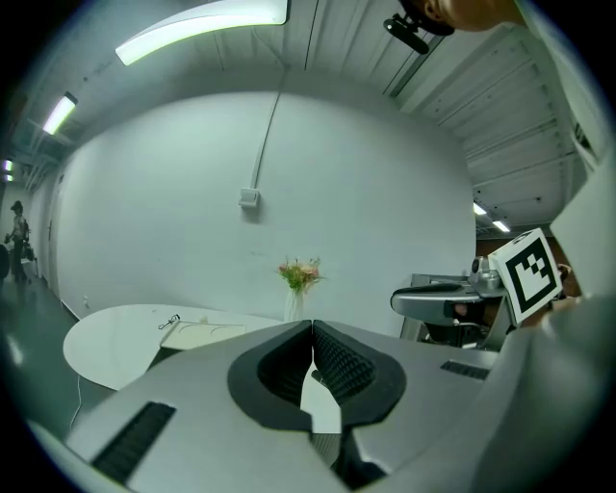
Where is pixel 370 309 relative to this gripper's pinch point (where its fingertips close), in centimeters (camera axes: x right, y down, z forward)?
(33.8, 30.5, 65.9)

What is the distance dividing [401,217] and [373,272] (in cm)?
39.5

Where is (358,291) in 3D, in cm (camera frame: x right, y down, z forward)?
(26.5, 23.9, 75.9)

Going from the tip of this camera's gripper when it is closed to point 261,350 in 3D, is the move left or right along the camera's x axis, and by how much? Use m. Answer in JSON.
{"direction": "left", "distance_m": 0.033}

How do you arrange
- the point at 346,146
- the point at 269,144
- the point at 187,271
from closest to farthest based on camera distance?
the point at 187,271, the point at 269,144, the point at 346,146

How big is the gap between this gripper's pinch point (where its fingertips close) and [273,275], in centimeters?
61.9

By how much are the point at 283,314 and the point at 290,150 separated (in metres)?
0.88

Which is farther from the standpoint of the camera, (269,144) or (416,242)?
(416,242)

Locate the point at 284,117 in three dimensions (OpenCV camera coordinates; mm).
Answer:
(-157, -793, 707)

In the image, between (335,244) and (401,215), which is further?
(401,215)

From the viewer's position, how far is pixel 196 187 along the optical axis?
0.64 meters

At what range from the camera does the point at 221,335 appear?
1.200 ft

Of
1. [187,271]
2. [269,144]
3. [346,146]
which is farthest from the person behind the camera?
[346,146]

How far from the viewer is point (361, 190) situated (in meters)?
0.77

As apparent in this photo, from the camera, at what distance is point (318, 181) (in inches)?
28.77

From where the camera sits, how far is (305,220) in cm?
72.0

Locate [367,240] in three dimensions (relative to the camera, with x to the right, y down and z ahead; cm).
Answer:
(31.3, -4.1, 76.7)

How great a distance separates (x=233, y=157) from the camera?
26.23 inches

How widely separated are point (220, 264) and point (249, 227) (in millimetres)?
235

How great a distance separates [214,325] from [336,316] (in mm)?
583

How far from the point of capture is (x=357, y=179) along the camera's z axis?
764 mm

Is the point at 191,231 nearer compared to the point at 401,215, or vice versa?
the point at 191,231

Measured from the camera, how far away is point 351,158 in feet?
2.50

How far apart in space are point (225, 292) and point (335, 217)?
0.68m

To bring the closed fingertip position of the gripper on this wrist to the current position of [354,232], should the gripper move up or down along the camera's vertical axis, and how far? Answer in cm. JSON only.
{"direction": "up", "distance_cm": 13.5}

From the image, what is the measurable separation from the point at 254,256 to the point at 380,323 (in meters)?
0.82

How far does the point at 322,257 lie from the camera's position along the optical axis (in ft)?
2.40
